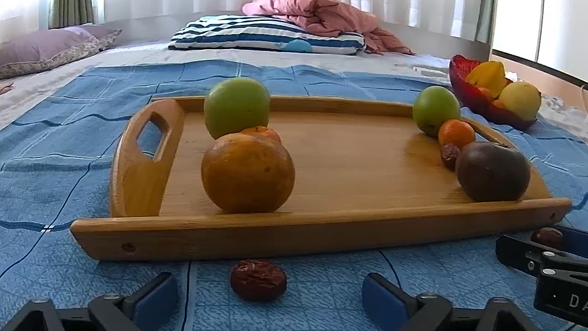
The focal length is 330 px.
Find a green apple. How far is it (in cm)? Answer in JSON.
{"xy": [237, 104], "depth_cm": 25.4}
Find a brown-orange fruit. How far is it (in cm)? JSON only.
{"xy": [247, 172], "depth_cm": 16.8}
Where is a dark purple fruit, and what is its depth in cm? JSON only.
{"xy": [491, 172], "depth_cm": 20.3}
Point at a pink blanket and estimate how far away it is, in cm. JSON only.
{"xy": [314, 12], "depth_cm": 103.6}
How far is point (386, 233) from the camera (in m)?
0.178
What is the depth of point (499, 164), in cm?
19.9
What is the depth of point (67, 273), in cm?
15.0
